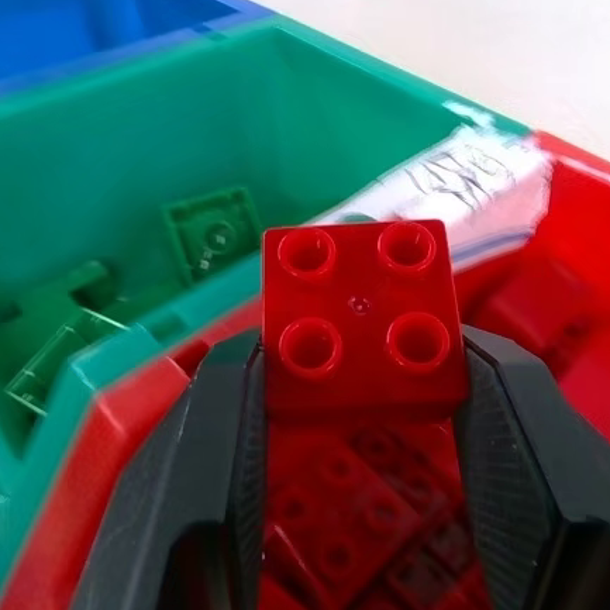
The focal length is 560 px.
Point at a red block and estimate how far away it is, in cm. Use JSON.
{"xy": [361, 321], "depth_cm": 8.9}
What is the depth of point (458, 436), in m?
0.088
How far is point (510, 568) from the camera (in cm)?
6.6
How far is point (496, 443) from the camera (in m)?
0.071
